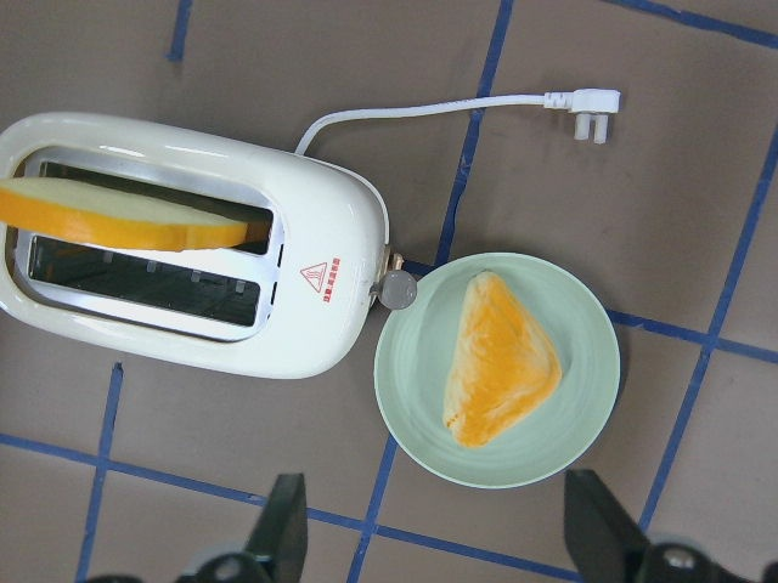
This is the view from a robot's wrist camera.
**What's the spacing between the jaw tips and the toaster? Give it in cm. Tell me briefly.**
Distance from the fingertips to the toaster: 17.7 centimetres.

